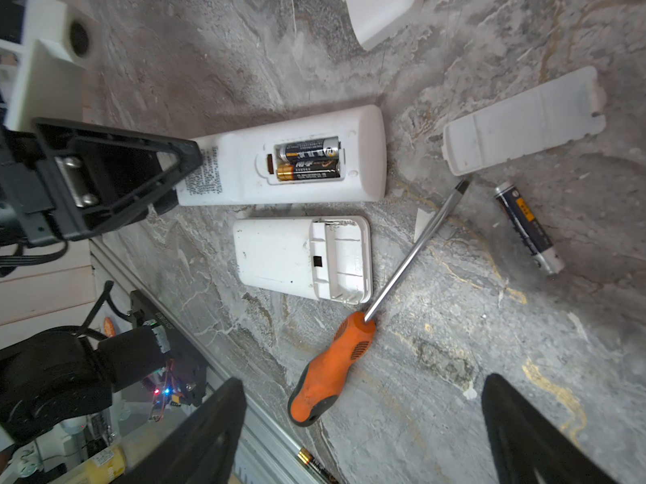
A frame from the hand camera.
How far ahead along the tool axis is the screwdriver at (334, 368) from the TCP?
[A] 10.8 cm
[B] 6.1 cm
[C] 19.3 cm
B
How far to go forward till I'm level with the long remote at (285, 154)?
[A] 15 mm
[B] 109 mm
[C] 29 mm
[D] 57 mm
B
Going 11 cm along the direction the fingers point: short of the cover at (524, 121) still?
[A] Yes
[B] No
B
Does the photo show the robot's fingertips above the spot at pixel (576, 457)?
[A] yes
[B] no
A
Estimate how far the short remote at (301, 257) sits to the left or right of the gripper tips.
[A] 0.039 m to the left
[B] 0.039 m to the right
A
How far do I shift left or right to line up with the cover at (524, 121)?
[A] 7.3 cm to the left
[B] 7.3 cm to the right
B
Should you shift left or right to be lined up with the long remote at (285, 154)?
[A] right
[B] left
B
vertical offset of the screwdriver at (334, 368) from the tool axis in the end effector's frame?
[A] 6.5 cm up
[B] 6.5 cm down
B
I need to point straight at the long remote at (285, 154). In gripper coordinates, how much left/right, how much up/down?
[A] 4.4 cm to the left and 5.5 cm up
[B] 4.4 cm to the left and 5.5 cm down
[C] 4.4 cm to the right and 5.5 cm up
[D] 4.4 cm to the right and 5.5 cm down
A
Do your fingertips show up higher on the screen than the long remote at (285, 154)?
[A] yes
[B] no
B
